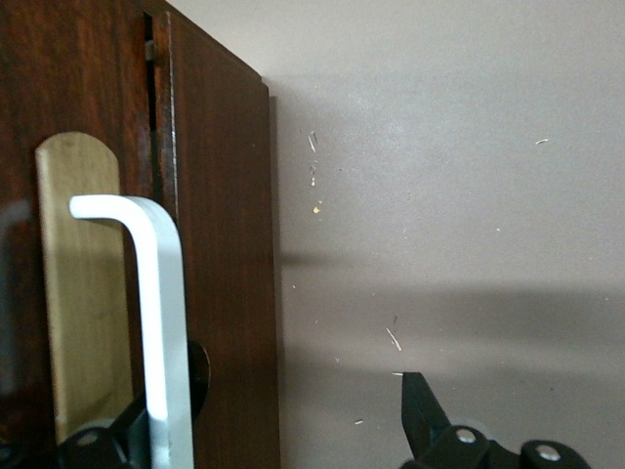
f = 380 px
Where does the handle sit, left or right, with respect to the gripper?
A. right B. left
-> B
